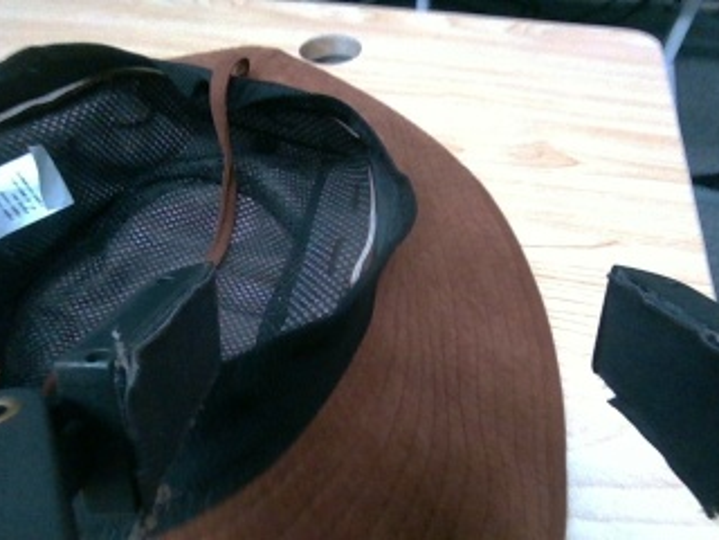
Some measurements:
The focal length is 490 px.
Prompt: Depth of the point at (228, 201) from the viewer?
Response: Roughly 23.2 cm.

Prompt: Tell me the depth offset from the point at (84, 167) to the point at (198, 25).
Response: Roughly 21.0 cm.

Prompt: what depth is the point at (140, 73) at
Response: Roughly 22.2 cm.

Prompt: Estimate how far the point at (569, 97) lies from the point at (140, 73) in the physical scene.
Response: Roughly 27.3 cm.

